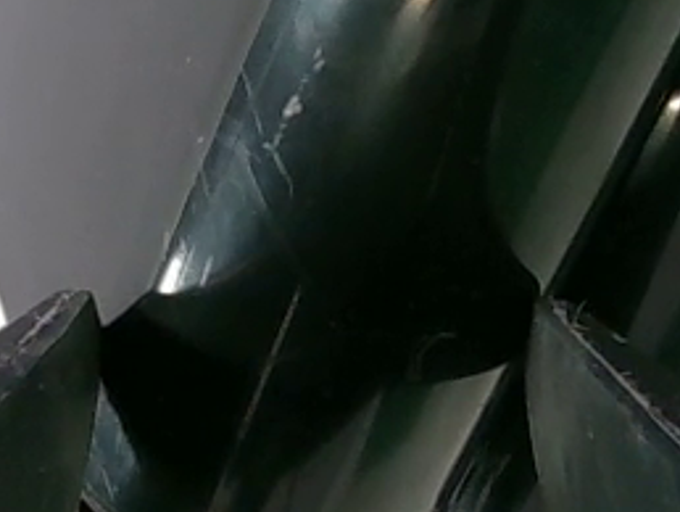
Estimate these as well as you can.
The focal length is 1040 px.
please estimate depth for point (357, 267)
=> 12.0 centimeters
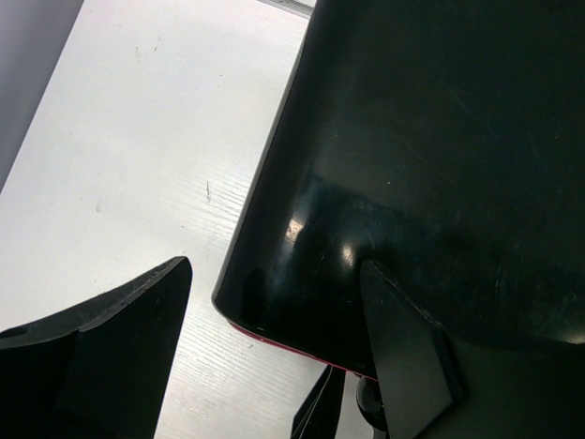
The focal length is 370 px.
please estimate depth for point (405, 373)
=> 9.3 centimeters
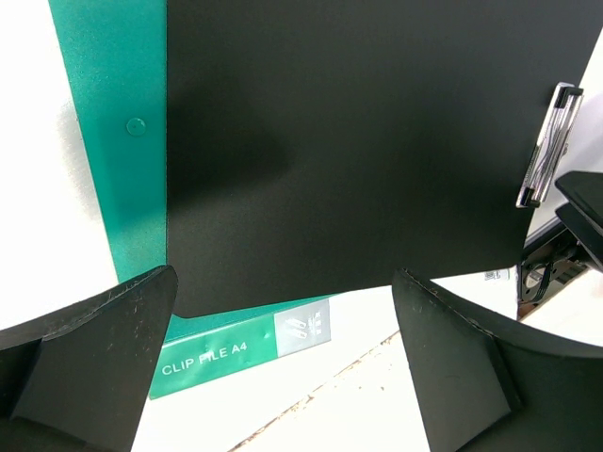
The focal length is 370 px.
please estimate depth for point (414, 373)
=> 12.3 centimeters
